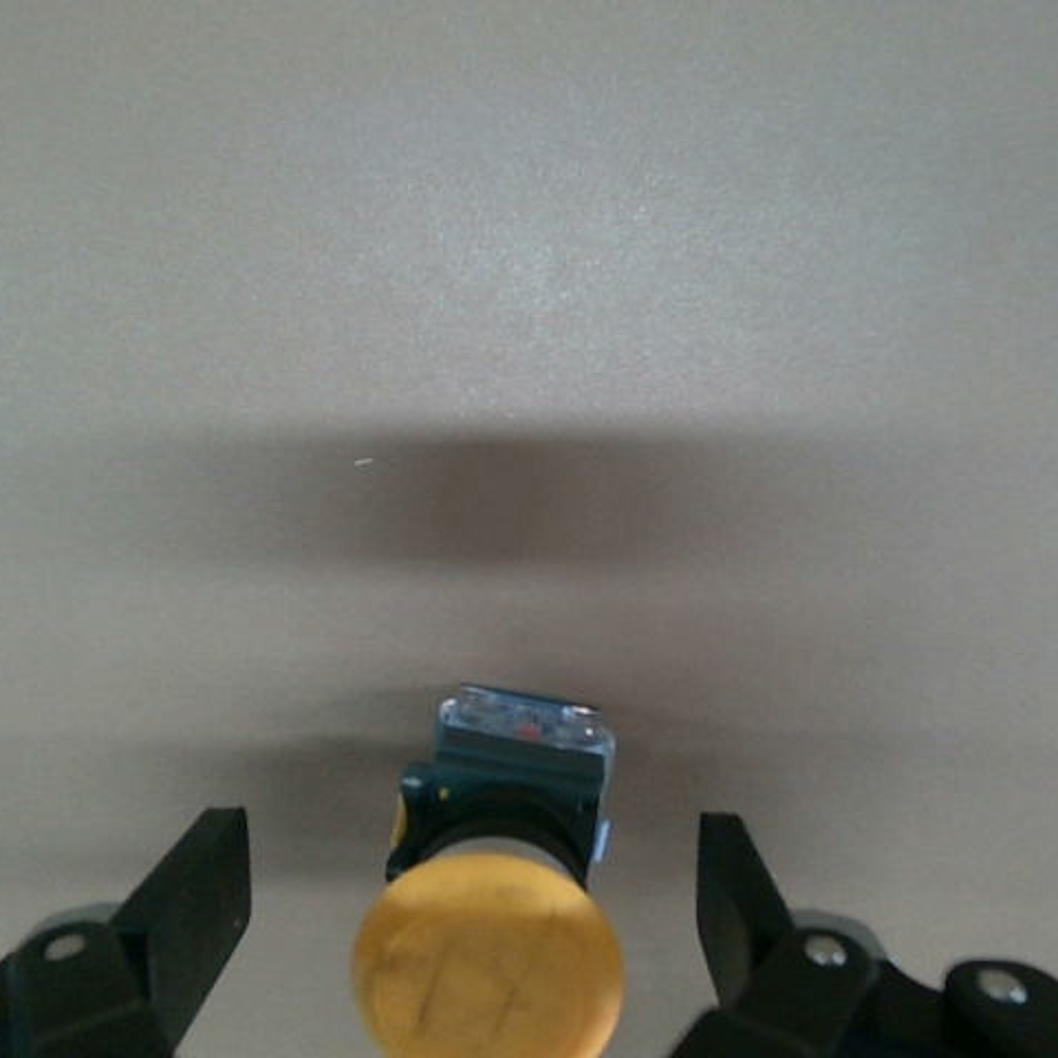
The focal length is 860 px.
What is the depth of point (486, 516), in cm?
18.6
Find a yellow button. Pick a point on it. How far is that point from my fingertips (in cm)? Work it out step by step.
Where the fingertips would meet: pixel (480, 843), depth ≈ 16.4 cm
Yellow button: pixel (483, 953), depth ≈ 11.4 cm
Forward = object depth − fingertip depth = 11.4 − 16.4 = -5.0 cm
Right of the fingertips ≈ 0.4 cm
Down from the fingertips ≈ -0.3 cm
Total distance = √(forward² + right² + down²) = √((-5.0)² + 0.4² + (-0.3)²) = 5.0 cm
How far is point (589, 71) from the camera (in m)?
0.171
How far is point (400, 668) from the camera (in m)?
0.192
